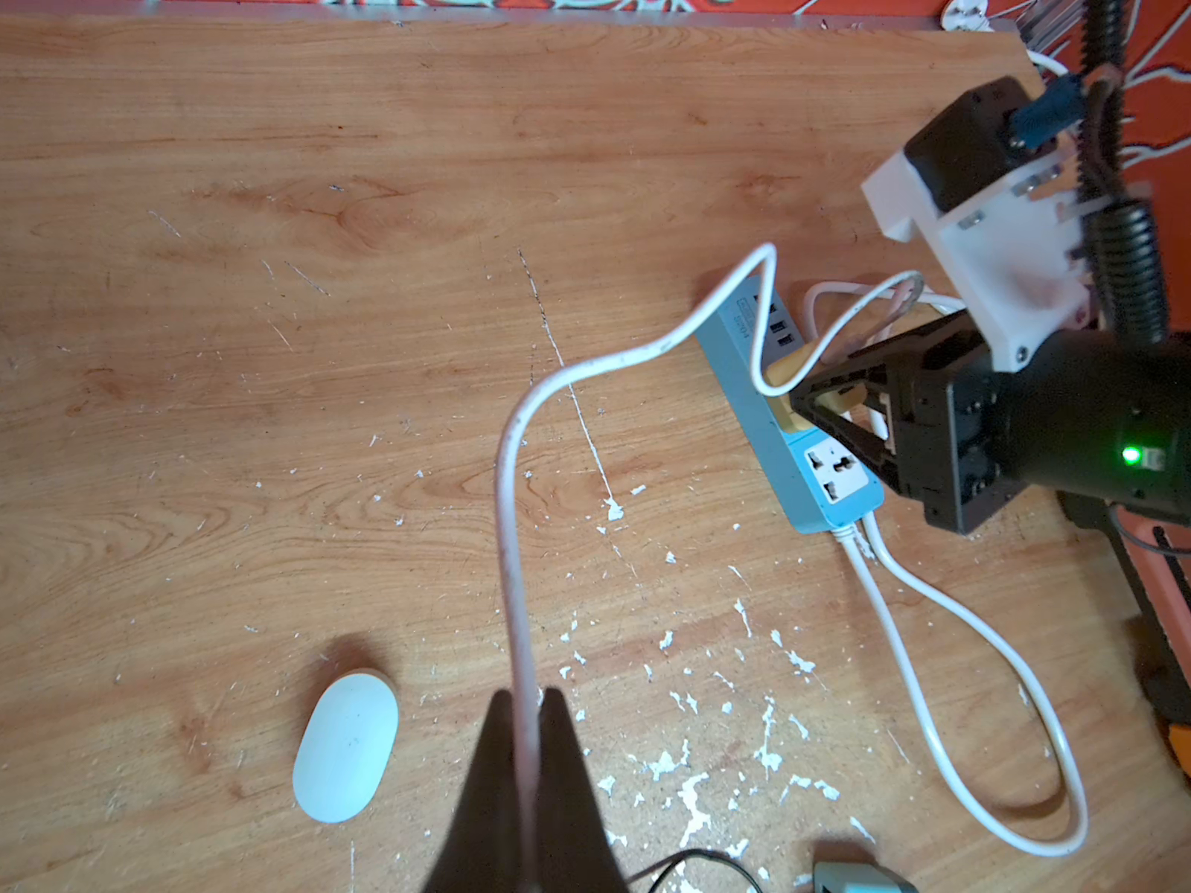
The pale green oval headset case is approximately 41 millimeters in width.
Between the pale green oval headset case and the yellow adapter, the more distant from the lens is the yellow adapter.
